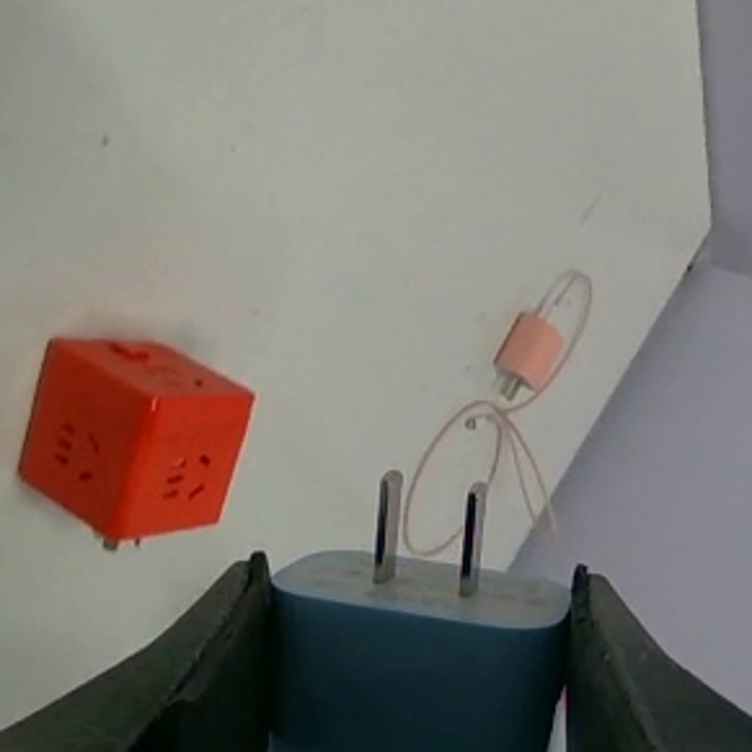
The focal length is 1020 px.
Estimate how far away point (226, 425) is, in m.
0.40
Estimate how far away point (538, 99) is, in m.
0.61
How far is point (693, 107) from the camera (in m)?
0.81
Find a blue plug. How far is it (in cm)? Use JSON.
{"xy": [419, 668], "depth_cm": 13.4}
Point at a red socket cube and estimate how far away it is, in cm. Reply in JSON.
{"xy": [133, 443], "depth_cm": 36.4}
